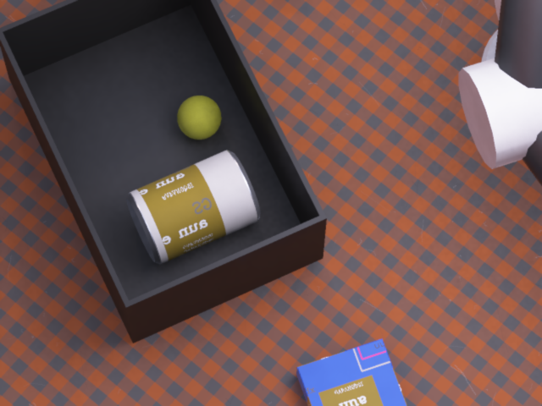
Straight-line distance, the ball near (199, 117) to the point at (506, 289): 0.34 metres.
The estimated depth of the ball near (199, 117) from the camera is 2.15 metres.
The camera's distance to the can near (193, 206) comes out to 2.09 metres.
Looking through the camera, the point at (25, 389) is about 2.11 metres away.
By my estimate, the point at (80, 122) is 2.19 metres from the camera.
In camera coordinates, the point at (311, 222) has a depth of 2.04 metres.
